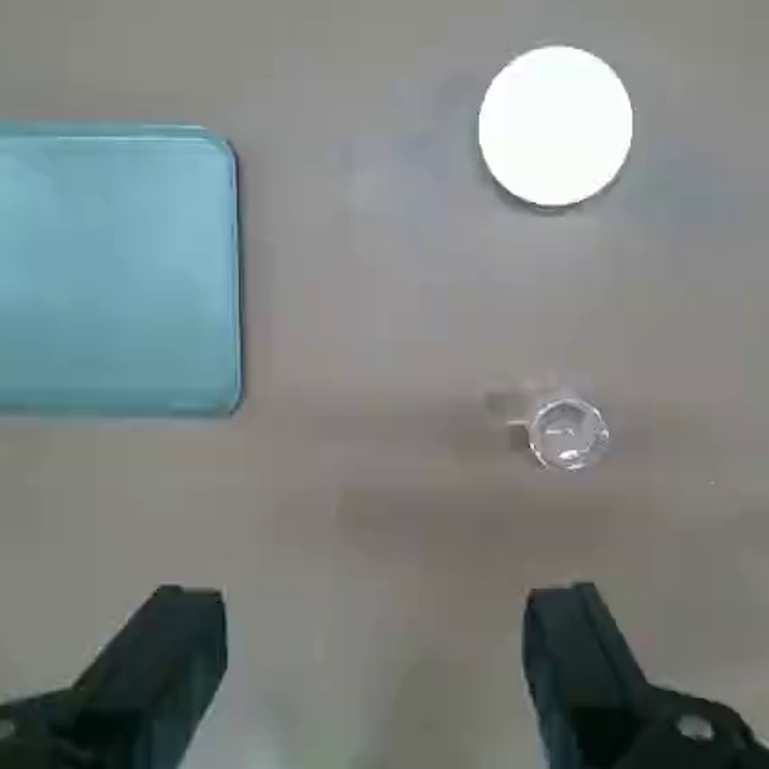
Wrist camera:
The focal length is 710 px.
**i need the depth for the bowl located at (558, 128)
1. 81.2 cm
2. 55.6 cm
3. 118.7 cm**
2

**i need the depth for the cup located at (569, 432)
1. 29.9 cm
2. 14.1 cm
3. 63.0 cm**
3

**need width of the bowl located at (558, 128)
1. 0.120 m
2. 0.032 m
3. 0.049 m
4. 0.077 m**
1

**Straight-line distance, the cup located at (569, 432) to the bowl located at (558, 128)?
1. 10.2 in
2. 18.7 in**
1

